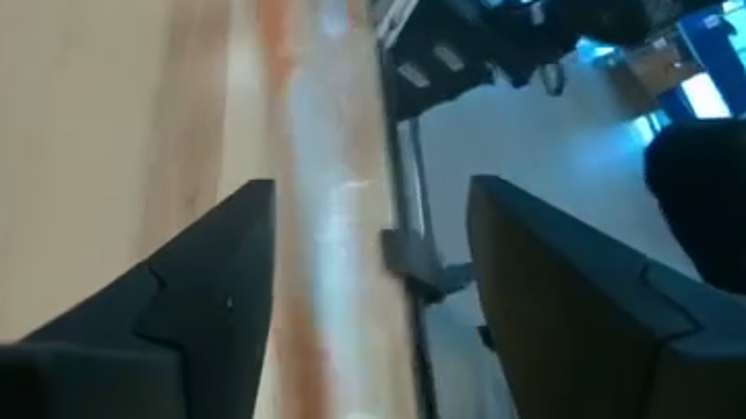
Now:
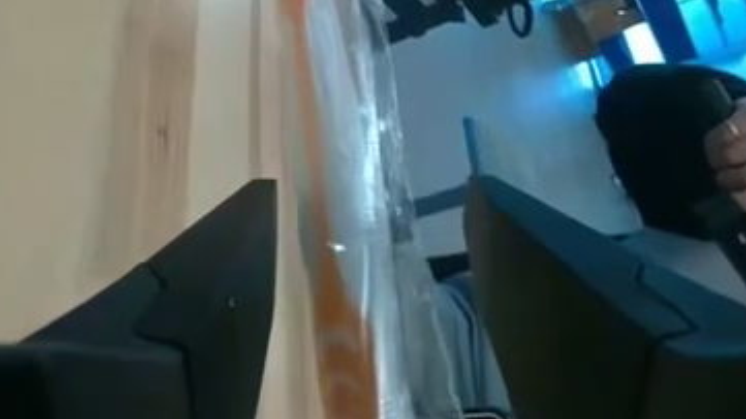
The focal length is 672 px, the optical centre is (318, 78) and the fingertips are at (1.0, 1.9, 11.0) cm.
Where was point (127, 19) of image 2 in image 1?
[159, 101]
